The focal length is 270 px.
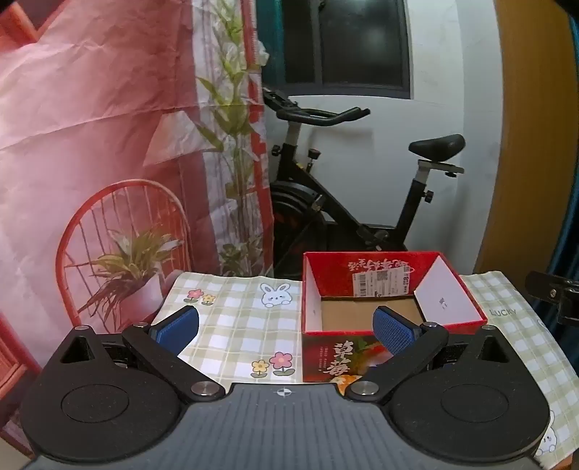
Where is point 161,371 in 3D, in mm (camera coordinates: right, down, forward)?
(-34, 35, 64)

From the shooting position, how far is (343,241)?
1.265 meters

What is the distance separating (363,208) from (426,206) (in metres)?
0.347

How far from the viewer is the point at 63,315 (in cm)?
38.2

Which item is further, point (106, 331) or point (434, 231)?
point (434, 231)

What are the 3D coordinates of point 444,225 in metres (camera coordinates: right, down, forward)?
(0.870, -0.105, 1.299)

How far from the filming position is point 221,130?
787 millimetres

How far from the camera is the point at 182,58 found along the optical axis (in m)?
0.552

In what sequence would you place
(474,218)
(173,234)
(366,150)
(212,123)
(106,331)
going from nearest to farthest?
(106,331), (173,234), (212,123), (474,218), (366,150)

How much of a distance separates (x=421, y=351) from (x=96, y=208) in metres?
0.567

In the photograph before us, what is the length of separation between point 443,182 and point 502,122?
65.6 centimetres

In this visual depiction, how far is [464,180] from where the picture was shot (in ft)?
3.519

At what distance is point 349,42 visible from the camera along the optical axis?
1145 millimetres

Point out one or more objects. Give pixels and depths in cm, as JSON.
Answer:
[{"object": "creased printed backdrop", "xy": [91, 145], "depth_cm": 39.7}, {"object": "green checked tablecloth", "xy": [232, 325], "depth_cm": 54.9}]

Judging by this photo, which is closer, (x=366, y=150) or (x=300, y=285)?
(x=300, y=285)

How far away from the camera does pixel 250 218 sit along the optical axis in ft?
3.431

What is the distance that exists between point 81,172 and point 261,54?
4.204 ft

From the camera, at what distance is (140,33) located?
403mm
